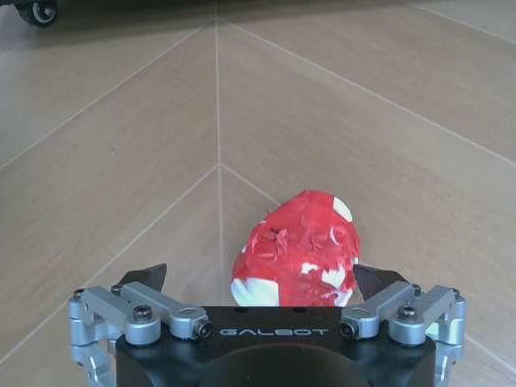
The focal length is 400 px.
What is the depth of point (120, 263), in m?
0.27
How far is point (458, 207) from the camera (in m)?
0.28
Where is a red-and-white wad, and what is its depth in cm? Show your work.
Location: (296, 258)
Edge pixels: (244, 247), (360, 249)
Apparent size = √((360 − 244)² + (249 − 247)²) = 116 px
Real size ≈ 7.0 cm
Depth = focal length × real size ÷ apparent size = 400 × 7.0 ÷ 116 = 24.1 cm
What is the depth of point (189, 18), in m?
0.43
